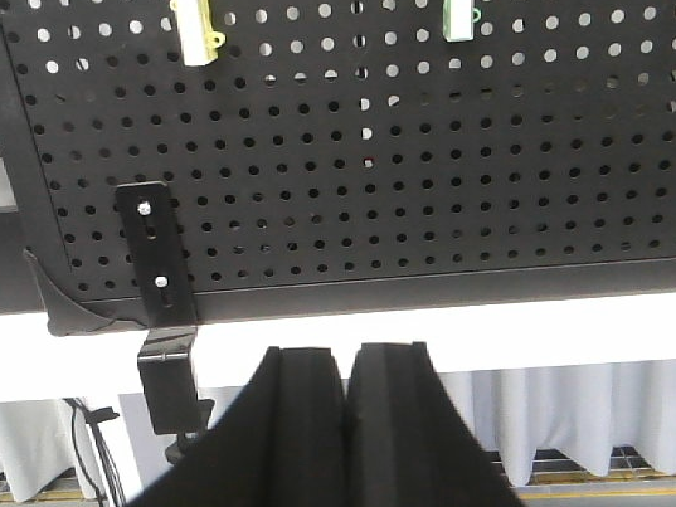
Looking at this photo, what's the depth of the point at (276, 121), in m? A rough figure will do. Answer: Around 0.34 metres.
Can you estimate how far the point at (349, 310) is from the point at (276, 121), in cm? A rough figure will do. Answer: Just about 13 centimetres.
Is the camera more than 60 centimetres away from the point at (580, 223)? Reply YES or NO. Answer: NO
